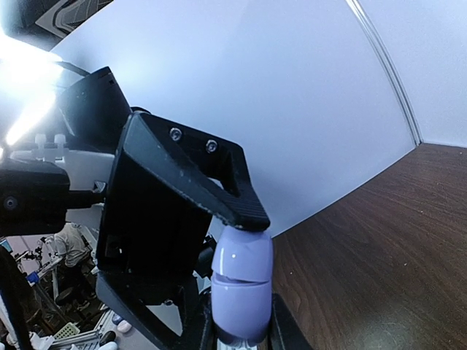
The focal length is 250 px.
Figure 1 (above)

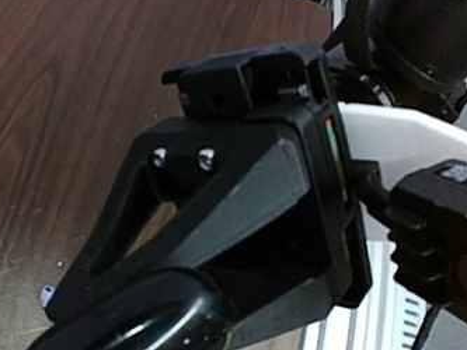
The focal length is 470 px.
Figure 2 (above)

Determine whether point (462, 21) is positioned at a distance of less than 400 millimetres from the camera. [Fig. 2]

Yes.

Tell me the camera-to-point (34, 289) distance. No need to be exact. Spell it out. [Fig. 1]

Two thousand one hundred thirty-four millimetres.

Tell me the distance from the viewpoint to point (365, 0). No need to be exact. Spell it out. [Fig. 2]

One hundred eighty-four millimetres.

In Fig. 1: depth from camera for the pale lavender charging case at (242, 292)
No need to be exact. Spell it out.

Sixty-seven millimetres.

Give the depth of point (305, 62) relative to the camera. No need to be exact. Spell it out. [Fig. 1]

Six hundred eighty-six millimetres.

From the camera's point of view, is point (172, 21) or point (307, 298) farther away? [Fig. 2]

Point (172, 21).

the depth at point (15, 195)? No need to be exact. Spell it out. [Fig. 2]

Three hundred forty-five millimetres.

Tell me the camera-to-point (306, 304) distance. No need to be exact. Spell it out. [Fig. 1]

Three hundred ninety-one millimetres.

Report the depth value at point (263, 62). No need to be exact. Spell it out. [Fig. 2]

One hundred forty-four millimetres.

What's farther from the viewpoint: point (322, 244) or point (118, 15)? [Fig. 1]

Point (118, 15).

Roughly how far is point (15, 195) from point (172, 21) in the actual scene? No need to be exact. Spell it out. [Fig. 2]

Two hundred fifty-four millimetres.

